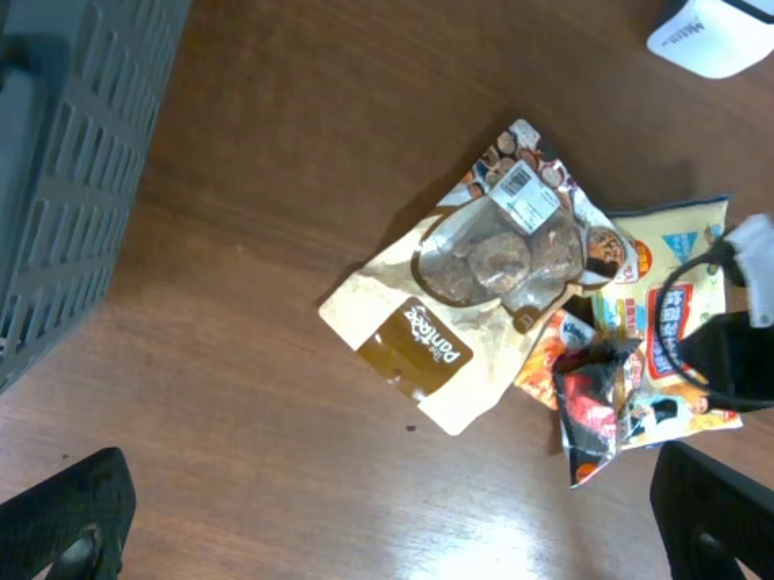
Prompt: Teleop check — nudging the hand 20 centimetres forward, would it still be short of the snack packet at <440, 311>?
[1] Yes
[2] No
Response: 1

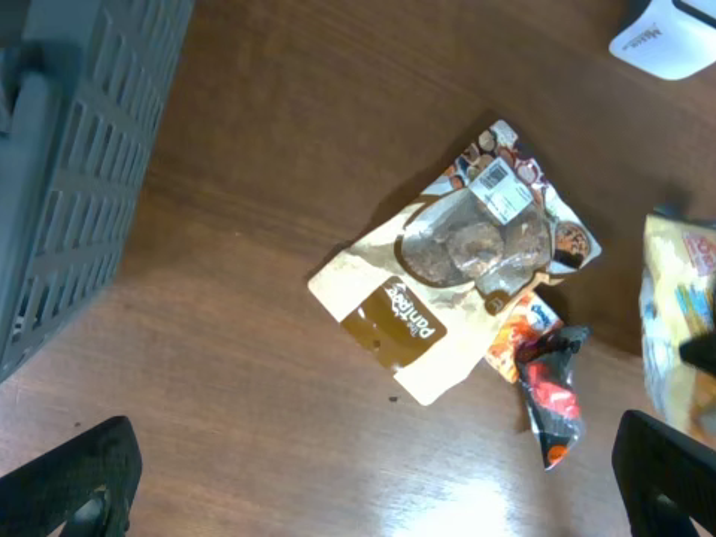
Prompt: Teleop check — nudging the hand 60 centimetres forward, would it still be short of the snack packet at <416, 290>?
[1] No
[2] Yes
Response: 1

